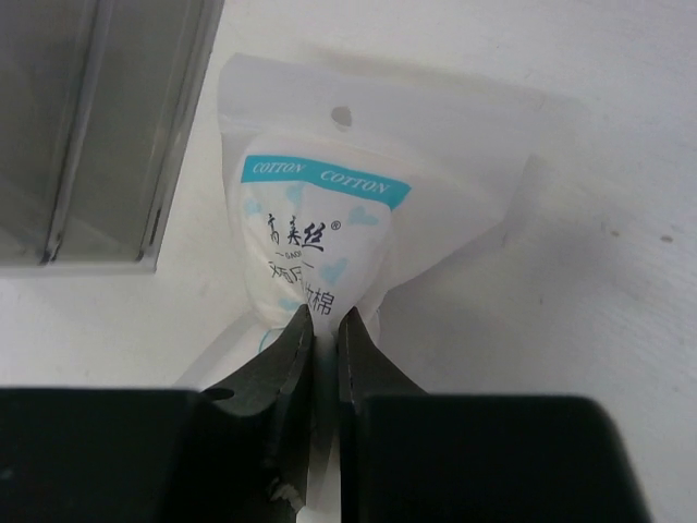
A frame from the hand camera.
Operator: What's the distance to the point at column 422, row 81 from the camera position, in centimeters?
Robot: 18.3
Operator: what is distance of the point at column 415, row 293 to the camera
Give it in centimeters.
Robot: 18.6
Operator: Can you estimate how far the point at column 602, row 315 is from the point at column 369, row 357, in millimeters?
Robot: 106
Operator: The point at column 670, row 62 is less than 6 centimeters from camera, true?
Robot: no
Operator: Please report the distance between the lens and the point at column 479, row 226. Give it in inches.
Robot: 6.4
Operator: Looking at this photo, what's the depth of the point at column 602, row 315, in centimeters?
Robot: 15.5
